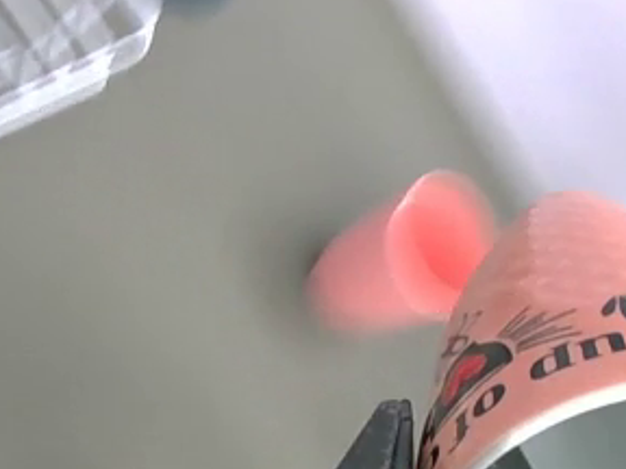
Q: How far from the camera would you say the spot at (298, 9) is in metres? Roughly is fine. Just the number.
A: 0.65
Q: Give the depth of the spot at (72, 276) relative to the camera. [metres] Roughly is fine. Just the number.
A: 0.48
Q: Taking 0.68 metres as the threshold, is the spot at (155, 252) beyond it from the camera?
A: nope
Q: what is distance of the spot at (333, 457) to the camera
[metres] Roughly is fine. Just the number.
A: 0.54
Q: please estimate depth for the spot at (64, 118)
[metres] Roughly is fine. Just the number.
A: 0.51
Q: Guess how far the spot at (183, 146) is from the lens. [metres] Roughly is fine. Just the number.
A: 0.55
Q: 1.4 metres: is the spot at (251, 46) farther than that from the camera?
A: nope
